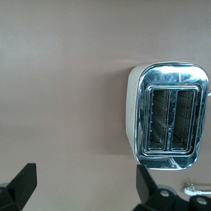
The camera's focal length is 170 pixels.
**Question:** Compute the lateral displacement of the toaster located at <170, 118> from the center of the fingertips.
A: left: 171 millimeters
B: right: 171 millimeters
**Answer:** B

